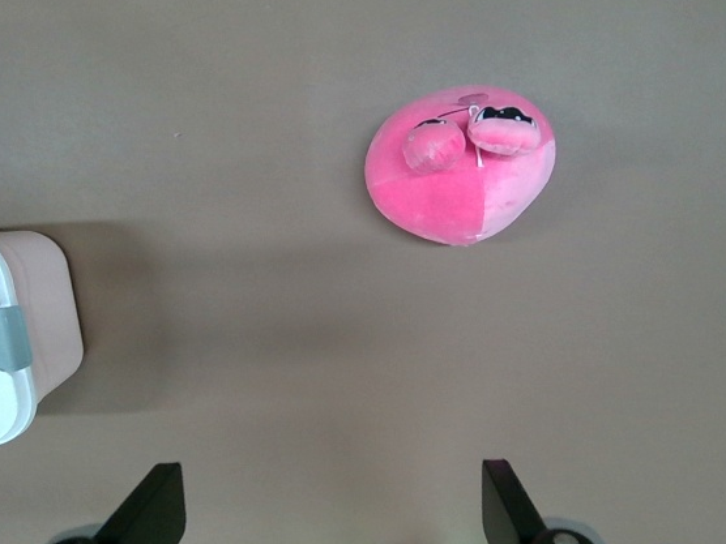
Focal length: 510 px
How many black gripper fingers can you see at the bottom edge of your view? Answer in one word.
Two
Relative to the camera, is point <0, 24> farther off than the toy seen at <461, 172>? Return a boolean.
true
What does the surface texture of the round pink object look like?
It looks soft and fuzzy, like plush fabric.
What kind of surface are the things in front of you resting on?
They are resting on a plain, smooth grey surface.
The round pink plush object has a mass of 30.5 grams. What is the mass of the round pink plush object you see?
Its mass is 30.5 grams.
